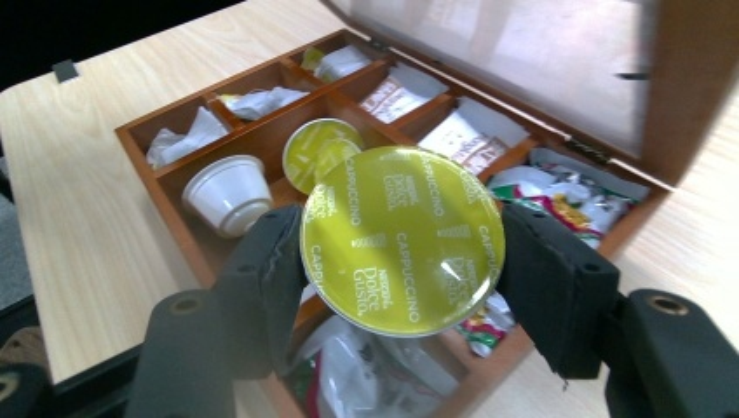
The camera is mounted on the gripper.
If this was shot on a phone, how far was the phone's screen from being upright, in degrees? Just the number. 50
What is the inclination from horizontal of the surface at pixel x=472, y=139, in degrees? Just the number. 13
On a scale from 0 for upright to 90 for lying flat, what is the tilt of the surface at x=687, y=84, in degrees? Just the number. 37
